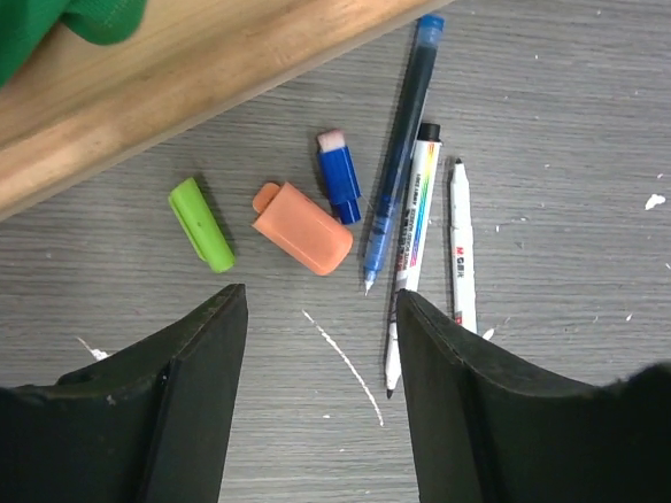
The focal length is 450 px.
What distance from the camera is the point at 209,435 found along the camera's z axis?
4.06 inches

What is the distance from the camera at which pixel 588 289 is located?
23.5 cm

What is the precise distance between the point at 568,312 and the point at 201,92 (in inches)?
8.19

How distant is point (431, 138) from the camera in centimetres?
19.4

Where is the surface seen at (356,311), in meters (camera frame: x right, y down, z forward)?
(0.010, 0.029, 0.220)

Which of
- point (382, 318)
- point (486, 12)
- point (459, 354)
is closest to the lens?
point (459, 354)

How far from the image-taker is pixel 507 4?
0.626 ft

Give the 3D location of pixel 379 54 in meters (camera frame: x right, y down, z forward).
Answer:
(0.019, -0.083, 0.189)

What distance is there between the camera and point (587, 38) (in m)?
0.199

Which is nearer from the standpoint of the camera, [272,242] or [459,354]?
[459,354]

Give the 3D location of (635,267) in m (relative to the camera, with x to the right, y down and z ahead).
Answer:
(0.156, 0.008, 0.235)

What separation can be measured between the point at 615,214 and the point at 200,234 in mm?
200

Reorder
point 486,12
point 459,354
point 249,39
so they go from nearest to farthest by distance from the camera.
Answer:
point 459,354
point 249,39
point 486,12

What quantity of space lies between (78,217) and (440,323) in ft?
0.529

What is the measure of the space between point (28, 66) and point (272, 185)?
0.341ft

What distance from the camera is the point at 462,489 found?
81mm

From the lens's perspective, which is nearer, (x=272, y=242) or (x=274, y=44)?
(x=274, y=44)

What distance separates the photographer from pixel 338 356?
0.226 m

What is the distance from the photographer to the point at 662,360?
0.833ft

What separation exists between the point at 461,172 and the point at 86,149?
0.148 meters

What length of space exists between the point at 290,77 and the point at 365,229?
0.074 meters

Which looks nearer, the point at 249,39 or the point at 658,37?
the point at 249,39

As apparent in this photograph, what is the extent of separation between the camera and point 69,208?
0.619ft
